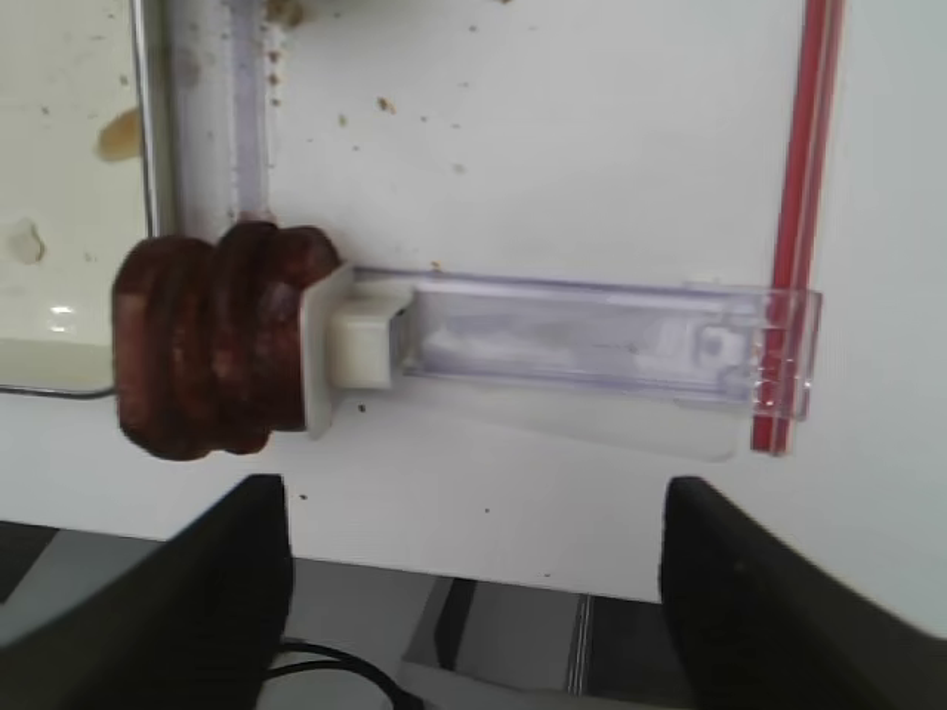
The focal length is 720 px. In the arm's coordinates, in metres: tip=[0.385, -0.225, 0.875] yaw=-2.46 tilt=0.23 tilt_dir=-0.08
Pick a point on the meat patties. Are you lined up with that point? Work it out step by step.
Meat patties: pixel (215, 343)
Spot straight below the gripper: (533, 361)
Offset right in the image: about -0.072 m
Offset up in the image: about 0.017 m
Image right, in the arm's axes = (cos(yaw), sin(yaw)) = (cos(-2.46), sin(-2.46)) = (-0.777, -0.630)
Image up, in the arm's axes = (-sin(yaw), cos(yaw)) = (0.630, -0.777)
Move = offset right * image right + offset up * image up = -0.072 * (-0.777, -0.630) + 0.017 * (0.630, -0.777) = (0.067, 0.032) m
Goal = tip + move = (0.385, -0.225) + (0.067, 0.032) = (0.452, -0.193) m
Length of the move = sqrt(0.067^2 + 0.032^2) = 0.074 m
Lined up (within 0.02 m)? 0.074 >= 0.02, so no
